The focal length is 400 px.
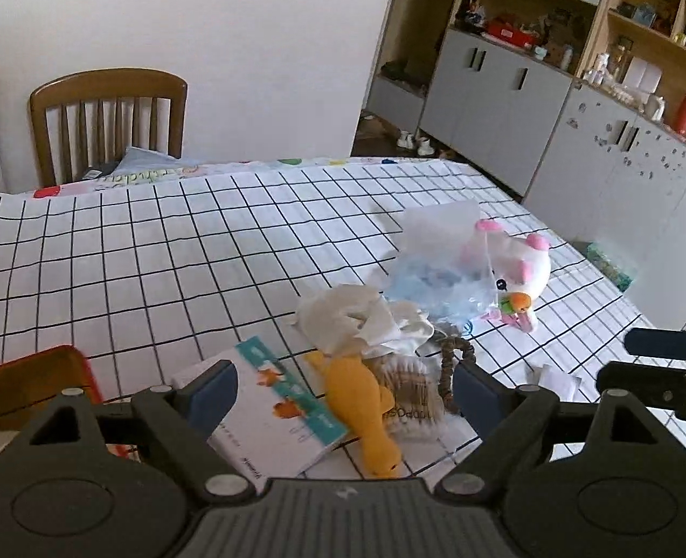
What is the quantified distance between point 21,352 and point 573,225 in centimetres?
239.6

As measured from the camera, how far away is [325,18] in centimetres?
113.7

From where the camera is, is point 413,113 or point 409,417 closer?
point 409,417

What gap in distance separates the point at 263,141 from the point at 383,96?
206.2 centimetres

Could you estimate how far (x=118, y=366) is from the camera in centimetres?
30.1

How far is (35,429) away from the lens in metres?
0.069

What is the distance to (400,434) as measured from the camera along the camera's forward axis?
309 mm

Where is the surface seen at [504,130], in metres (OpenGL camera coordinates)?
(0.996, 0.913, -2.231)

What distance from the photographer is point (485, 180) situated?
776mm

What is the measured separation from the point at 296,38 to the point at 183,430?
134.2cm

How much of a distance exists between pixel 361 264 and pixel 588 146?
1.987m

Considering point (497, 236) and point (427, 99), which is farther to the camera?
point (427, 99)

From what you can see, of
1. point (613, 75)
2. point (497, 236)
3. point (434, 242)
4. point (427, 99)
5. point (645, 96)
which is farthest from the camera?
point (427, 99)

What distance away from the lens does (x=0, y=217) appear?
0.371m

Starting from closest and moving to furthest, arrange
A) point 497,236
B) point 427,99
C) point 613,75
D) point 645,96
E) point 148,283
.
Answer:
point 148,283
point 497,236
point 645,96
point 613,75
point 427,99

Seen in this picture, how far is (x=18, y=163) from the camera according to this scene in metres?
0.870

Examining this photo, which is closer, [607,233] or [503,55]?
[607,233]

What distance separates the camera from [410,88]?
2797mm

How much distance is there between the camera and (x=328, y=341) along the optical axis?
0.358 metres

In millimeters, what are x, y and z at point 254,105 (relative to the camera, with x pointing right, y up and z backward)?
(-295, 574, -1232)

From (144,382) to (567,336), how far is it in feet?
1.566

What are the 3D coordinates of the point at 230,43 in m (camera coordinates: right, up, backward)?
(-0.344, 0.709, -1.040)

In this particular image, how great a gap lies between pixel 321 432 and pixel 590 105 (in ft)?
7.313
